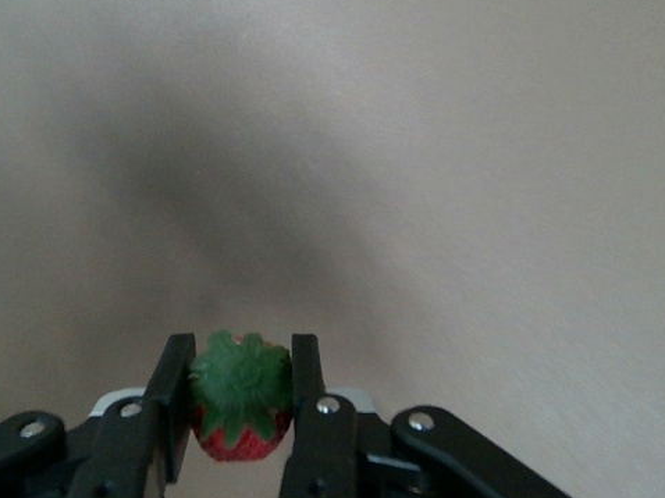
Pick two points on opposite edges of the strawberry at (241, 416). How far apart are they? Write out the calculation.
Real size: about 3.1 cm
Edges: (241, 335), (241, 461)
Size in the image = 461 - 335 = 126 px
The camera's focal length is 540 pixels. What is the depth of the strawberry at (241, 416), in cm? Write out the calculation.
Distance from the camera = focal length * real size / size in the image = 540 * 3.1 / 126 = 13.3 cm
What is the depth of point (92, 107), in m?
0.272
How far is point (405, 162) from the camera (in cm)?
23.0
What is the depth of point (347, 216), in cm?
23.0
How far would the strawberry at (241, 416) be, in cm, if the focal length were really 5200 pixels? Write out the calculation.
Distance from the camera = focal length * real size / size in the image = 5200 * 3.1 / 126 = 127.9 cm
